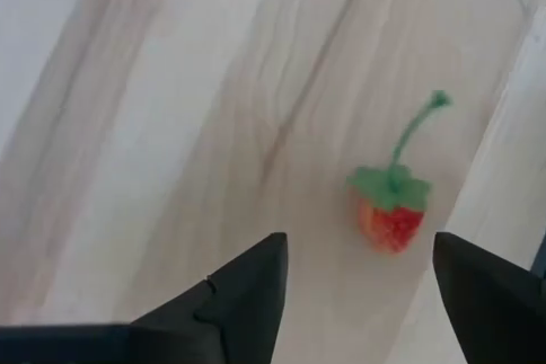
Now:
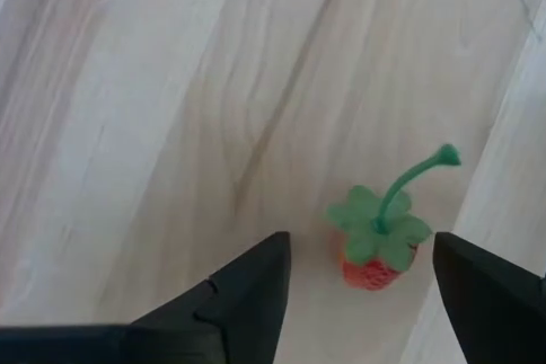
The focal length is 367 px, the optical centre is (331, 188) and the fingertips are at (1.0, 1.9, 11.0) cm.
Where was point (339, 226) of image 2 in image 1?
[357, 188]
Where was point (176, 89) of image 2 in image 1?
[215, 77]
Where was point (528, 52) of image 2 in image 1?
[526, 50]
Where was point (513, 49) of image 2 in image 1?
[513, 46]
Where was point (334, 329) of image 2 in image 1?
[346, 289]
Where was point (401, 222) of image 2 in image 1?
[408, 183]
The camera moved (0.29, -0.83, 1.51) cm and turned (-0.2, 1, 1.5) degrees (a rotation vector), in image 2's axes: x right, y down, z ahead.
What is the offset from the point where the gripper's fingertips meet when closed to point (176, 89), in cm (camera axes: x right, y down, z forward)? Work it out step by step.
Same point in image 1: (215, 77)
Lens distortion: small
With the camera's turn undone = (215, 77) rotated by (0.2, -1, -1.5) degrees = (205, 78)
Disparity in x = 205 - 176 = 29 px
Pixels from centre = 205 - 331 = -126 px
Depth = (focal length * move right - pixels from centre * move ahead) / disparity = (367 * 0.29 - (-126) * 1.51) / 29 = (106.43 - (-190.26)) / 29 = 296.69 / 29 = 10.2 cm
Right of the camera = (x - centre x) * depth / focal length = (176 - 331) * 10.2 / 367 = -4.3 cm
Down from the camera = (y - centre y) * depth / focal length = (89 - 188) * 10.2 / 367 = -2.8 cm
Offset = (right, down, depth) - fingertips = (-4.3, -2.8, 10.2) - (1.0, 1.9, 11.0) = (-5.3, -4.7, -0.8) cm
Would the fingertips close on that exact spot? no
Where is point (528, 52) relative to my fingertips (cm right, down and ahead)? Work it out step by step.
Same point in image 1: (526, 50)
Lens distortion: small
With the camera's turn undone = (526, 50) rotated by (0.2, -1, -1.5) degrees = (514, 45)
Disparity in x = 514 - 528 = -14 px
Pixels from centre = 514 - 331 = 183 px
Depth = (focal length * move right - pixels from centre * move ahead) / disparity = (367 * 0.29 - 183 * 1.51) / (-14) = (106.43 - 276.33) / (-14) = -169.9 / (-14) = 12.1 cm
Right of the camera ~ 6.6 cm
Down from the camera ~ -4.6 cm
Offset = (right, down, depth) - fingertips = (6.6, -4.6, 12.1) - (1.0, 1.9, 11.0) = (5.6, -6.5, 1.1) cm
Would the fingertips close on that exact spot? no
